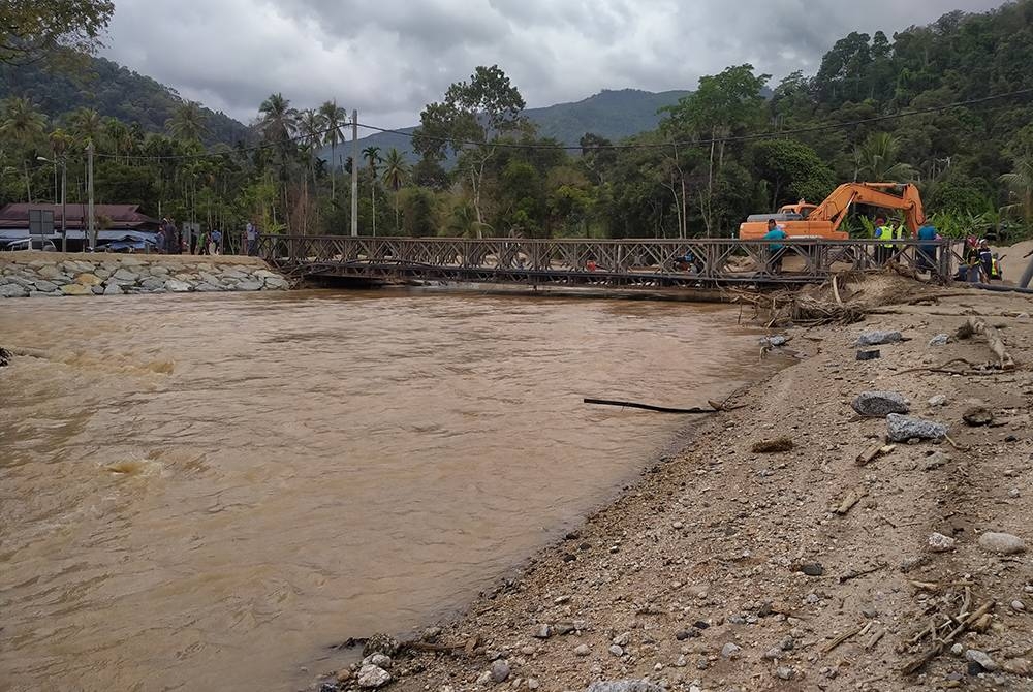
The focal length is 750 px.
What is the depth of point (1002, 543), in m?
3.229
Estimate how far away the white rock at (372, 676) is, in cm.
317.4
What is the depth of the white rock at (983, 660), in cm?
248.2
